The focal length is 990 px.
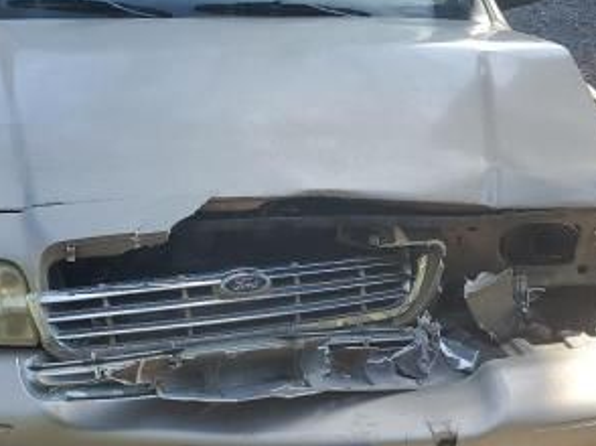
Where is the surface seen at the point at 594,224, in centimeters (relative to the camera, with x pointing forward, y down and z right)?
(217, 0, 63)

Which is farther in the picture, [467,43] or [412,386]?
[467,43]

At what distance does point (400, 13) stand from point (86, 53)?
103 centimetres

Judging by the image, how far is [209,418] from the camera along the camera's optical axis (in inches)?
73.4

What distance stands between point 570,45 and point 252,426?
7.04m

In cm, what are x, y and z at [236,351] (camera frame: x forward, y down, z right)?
(193, 25, -12)

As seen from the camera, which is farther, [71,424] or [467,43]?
[467,43]

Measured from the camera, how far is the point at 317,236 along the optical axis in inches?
84.0

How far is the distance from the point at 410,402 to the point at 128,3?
5.66 ft

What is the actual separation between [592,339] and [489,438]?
1.19 ft

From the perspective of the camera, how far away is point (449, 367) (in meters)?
2.02

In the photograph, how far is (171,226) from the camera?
1921 millimetres

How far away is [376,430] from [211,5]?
1.68 m

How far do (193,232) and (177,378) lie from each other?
339mm

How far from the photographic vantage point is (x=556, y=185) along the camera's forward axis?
2.14 metres

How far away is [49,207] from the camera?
196 centimetres

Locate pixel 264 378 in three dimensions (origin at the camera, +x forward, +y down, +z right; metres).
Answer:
(1.96, 0.31, -0.07)

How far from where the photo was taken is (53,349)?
1925mm

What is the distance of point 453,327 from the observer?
2.15 metres

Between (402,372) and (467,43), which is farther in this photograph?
(467,43)

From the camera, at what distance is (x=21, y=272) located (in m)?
1.90
